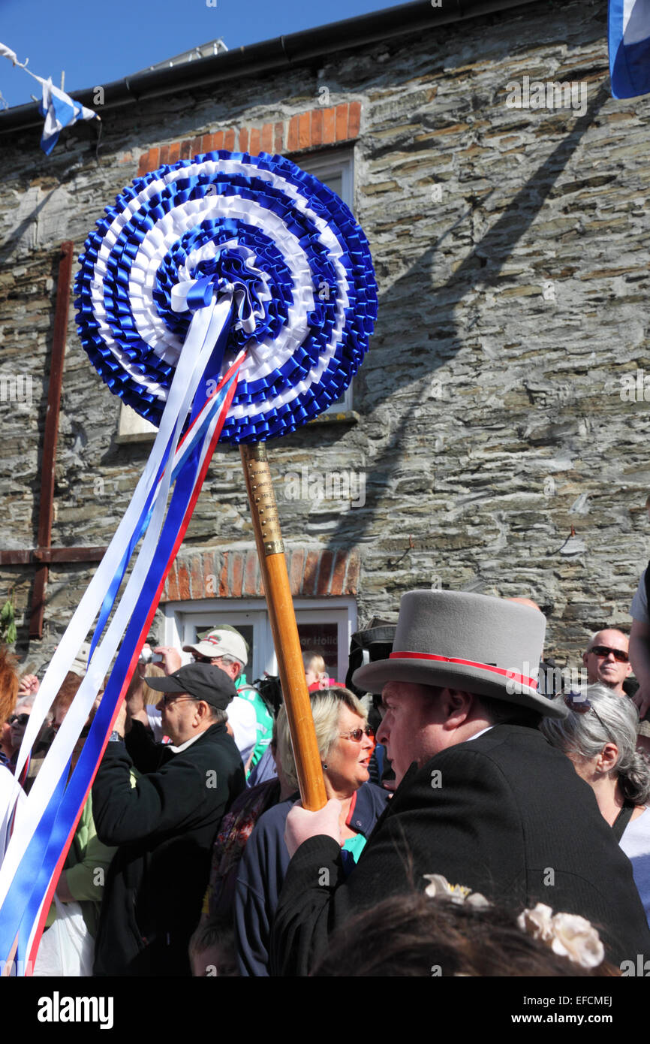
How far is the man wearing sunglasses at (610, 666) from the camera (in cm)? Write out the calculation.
Edge pixels: (617, 628), (617, 694)
Real size ≈ 31.0 cm
Size in pixels = 694 - 628 = 66 px
Focal length ≈ 860 px
Distance from the camera = focal length × real size / size in pixels = 860 × 31.0 / 66 = 403.9 cm
